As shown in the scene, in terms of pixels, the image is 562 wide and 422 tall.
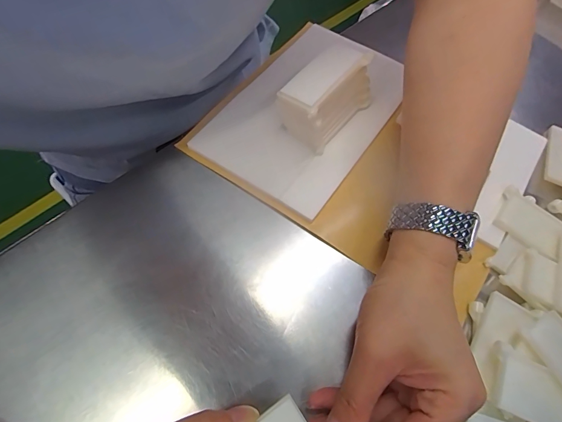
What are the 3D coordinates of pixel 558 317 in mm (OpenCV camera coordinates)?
(197, 76, 235)

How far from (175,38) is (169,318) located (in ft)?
1.39

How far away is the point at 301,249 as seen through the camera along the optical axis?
1.958 ft

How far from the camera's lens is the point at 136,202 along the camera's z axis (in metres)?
0.57

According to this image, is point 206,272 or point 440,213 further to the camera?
point 206,272

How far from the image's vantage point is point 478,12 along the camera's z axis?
0.23 metres

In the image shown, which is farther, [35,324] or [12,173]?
[12,173]

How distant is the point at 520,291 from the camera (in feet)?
0.82

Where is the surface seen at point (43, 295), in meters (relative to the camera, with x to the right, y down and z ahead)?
(-0.305, 0.112, 0.467)

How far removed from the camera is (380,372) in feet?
0.60

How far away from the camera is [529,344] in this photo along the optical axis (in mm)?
222

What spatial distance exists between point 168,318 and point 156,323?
0.059ft

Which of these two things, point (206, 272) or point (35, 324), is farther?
point (206, 272)

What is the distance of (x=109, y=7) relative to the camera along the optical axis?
206 mm

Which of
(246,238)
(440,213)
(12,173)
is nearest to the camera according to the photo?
(440,213)

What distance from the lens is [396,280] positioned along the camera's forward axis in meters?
0.20

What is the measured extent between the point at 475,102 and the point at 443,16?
6.4cm

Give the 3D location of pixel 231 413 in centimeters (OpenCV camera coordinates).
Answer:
(-2.7, 11.2, 19.0)

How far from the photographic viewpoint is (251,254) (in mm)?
598

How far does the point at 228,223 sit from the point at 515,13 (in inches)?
18.55

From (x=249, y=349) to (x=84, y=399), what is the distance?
0.22m

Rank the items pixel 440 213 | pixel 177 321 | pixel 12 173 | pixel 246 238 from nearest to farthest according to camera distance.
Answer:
pixel 440 213, pixel 177 321, pixel 246 238, pixel 12 173

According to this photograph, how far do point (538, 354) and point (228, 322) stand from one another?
43.6 cm
